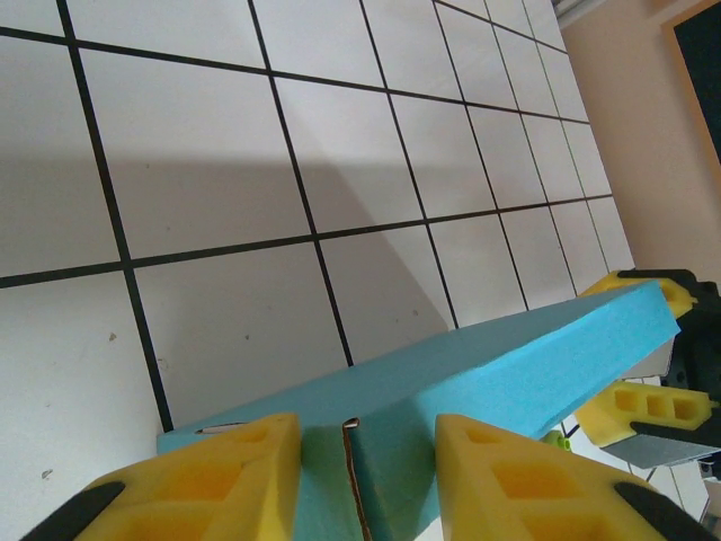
Query: How much is the distance from the surface at x=486, y=189 to the surface at x=484, y=200 in mm? Digits only.
Result: 11
Query: is the surface at x=491, y=246 behind the surface at x=348, y=192 depth-wise
Result: yes
Query: Which is farther from the spot the photo was taken from, the surface at x=58, y=32 or the surface at x=484, y=200?
Result: surface at x=484, y=200
